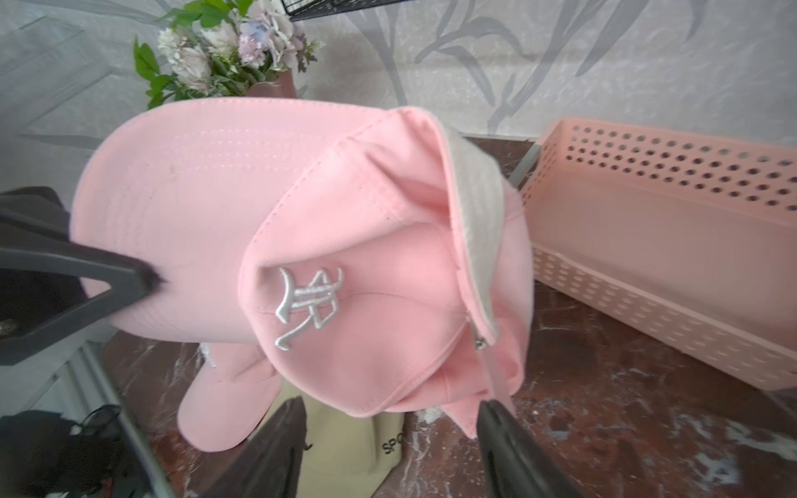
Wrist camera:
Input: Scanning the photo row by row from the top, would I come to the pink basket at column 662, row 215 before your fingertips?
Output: Yes.
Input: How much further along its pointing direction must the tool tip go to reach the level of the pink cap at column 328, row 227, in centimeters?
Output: Looks like 5.5 centimeters.
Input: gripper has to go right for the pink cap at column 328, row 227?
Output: no
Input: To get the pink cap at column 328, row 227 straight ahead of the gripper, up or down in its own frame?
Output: For pointing at the pink cap at column 328, row 227, the required vertical shift in the gripper's own frame is up.
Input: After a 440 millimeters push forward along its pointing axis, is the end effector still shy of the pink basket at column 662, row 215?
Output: no
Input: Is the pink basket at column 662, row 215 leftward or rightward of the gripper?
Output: Right, that's it.
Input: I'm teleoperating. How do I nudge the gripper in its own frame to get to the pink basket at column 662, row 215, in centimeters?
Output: Move the gripper 34.7 centimeters right, 3.3 centimeters down and 27.9 centimeters forward.
